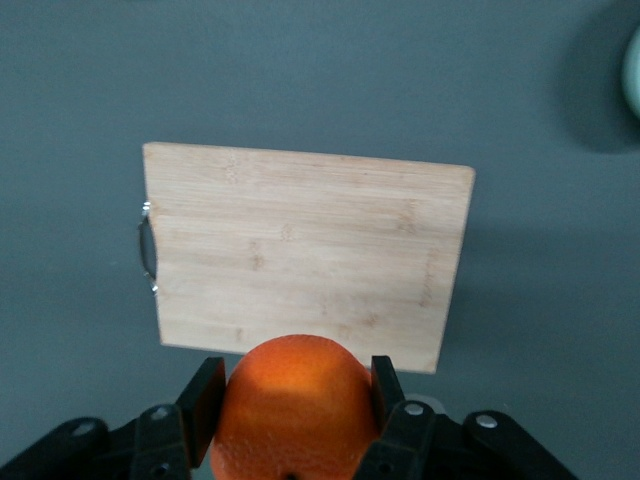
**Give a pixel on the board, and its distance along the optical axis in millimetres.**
(305, 255), 415 mm

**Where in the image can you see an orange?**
(293, 408)

